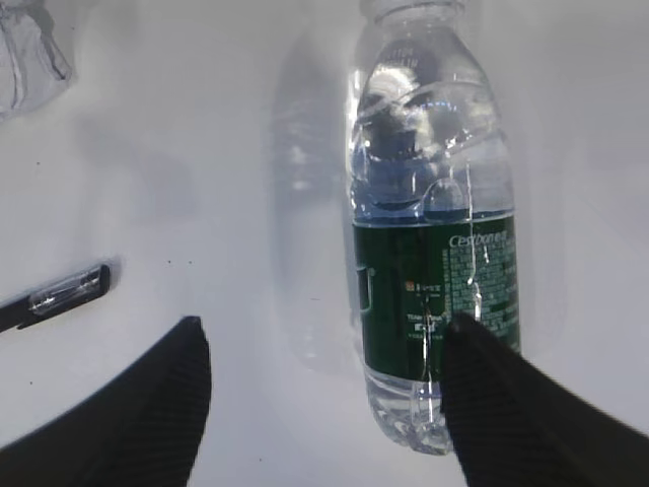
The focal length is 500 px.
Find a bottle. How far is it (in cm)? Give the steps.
Location: (431, 234)
Edges: (351, 229), (514, 223)
Apparent span = √((514 − 351)² + (229 − 223)²) = 163 px
Real span ≈ 5.8 cm
Depth = focal length × real span ÷ apparent span = 500 × 5.8 ÷ 163 = 17.8 cm
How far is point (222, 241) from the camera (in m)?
0.23
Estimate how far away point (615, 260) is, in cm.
22.3
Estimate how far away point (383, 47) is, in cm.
18.5
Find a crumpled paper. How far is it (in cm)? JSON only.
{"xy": [30, 50], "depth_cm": 20.6}
